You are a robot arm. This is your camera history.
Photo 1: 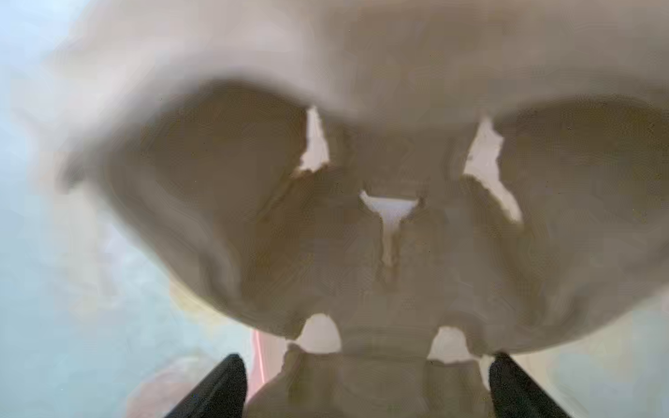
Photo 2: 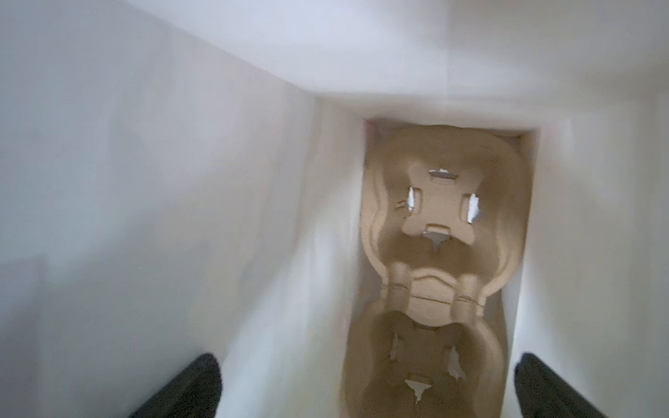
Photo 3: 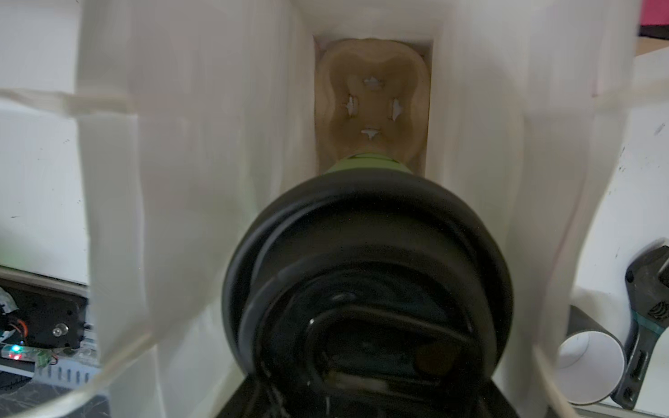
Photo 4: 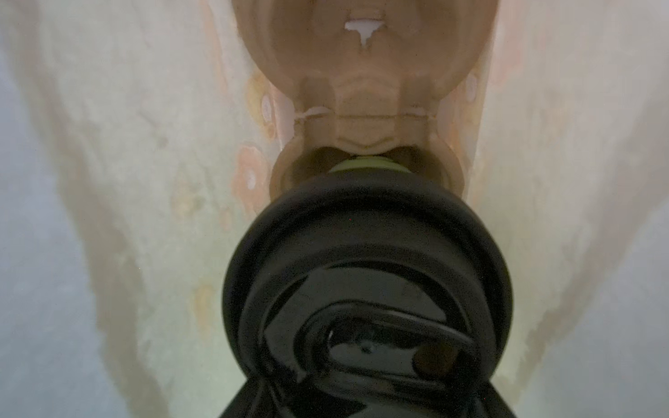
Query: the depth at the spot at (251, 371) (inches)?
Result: 3.2
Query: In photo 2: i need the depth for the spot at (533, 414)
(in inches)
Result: 3.3
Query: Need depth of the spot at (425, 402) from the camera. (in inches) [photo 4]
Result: 3.0
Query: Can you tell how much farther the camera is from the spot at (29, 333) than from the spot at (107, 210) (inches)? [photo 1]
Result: 1.2
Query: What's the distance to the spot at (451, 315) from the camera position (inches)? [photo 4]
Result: 2.8
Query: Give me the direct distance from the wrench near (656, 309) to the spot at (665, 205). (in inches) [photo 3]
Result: 4.4
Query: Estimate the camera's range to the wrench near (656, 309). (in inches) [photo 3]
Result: 12.2
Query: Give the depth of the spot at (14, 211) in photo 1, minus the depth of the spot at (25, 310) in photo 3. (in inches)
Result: -10.2
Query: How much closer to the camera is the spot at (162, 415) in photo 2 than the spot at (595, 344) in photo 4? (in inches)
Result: 4.7
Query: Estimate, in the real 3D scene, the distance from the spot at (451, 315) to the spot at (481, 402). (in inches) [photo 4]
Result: 0.9
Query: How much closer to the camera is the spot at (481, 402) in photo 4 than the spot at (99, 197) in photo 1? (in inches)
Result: 2.5
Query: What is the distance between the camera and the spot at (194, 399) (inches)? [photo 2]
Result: 3.3
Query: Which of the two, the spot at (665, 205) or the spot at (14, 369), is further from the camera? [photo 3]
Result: spot at (14, 369)
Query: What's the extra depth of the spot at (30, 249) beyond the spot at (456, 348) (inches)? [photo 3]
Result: 12.7
